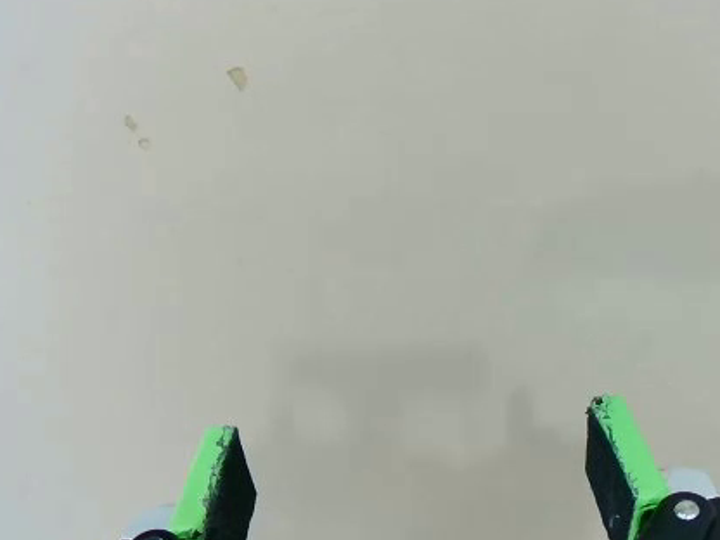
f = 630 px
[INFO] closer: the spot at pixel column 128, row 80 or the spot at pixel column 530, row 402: The spot at pixel column 530, row 402.
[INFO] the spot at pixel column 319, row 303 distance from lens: 25.6 cm.
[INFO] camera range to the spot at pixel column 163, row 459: 26.5 cm.
